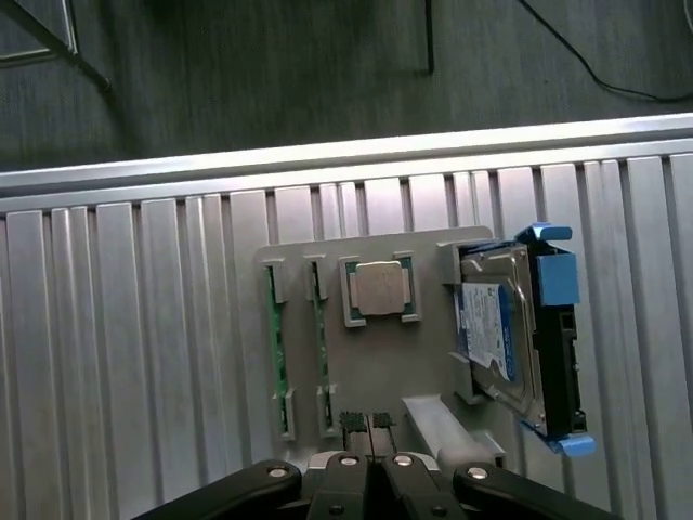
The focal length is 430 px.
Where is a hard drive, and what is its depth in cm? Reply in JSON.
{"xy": [515, 297], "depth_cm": 23.8}
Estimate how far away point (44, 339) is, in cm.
37.0
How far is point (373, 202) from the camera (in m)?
0.379
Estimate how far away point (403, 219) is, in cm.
37.8
